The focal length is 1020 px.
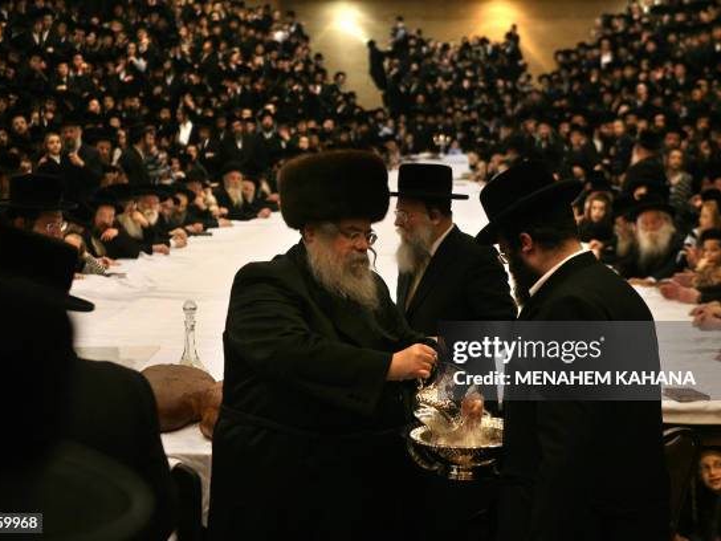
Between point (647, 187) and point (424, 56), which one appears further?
point (424, 56)

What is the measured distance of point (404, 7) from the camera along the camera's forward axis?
34.7m

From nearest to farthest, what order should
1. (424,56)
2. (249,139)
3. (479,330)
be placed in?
1. (479,330)
2. (249,139)
3. (424,56)

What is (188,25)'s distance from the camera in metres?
24.0

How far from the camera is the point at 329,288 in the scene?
2.88 metres

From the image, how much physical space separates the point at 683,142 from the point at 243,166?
23.7 feet

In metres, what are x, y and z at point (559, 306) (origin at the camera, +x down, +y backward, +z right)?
(0.09, -2.48, 0.49)

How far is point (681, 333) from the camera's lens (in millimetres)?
6652

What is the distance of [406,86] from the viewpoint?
94.1ft

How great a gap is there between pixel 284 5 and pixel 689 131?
21.5 meters

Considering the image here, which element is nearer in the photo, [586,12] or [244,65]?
[244,65]

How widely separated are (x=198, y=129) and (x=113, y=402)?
16.7 m

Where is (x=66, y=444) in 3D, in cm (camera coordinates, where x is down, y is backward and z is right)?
(23, -134, -39)

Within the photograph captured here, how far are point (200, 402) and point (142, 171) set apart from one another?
34.9 ft

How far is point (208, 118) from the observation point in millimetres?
18058

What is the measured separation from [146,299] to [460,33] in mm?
27491

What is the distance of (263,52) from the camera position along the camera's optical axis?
26369mm

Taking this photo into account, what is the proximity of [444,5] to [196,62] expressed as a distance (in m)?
14.6

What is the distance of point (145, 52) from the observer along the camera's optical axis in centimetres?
1966

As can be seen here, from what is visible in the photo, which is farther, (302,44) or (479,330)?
(302,44)

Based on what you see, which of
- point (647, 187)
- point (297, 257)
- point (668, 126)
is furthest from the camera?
point (668, 126)

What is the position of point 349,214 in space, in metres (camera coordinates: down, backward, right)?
(-0.16, -2.86, -0.03)

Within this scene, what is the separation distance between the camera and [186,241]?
11.9 metres
